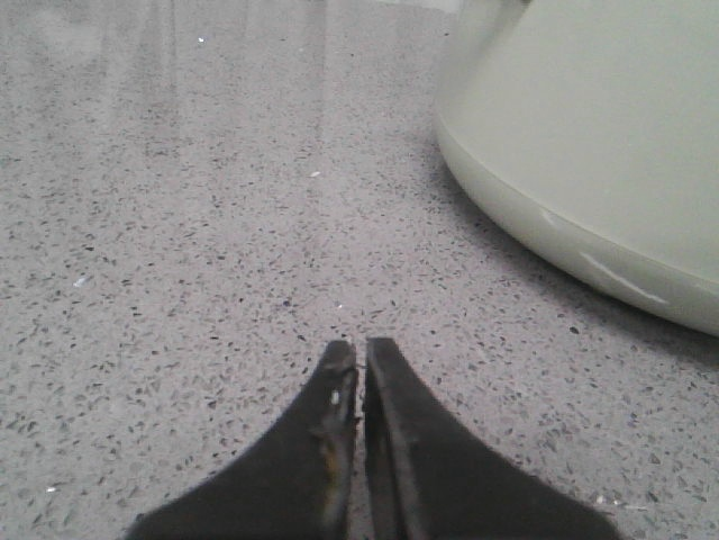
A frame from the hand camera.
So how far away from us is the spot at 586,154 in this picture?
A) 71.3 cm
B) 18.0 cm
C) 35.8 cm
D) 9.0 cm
B
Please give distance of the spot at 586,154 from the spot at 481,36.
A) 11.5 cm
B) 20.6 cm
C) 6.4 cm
C
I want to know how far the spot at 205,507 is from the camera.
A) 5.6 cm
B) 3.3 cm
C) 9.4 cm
A
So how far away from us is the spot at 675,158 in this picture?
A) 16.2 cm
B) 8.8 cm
A
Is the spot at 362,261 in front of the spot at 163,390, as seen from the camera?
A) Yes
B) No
B
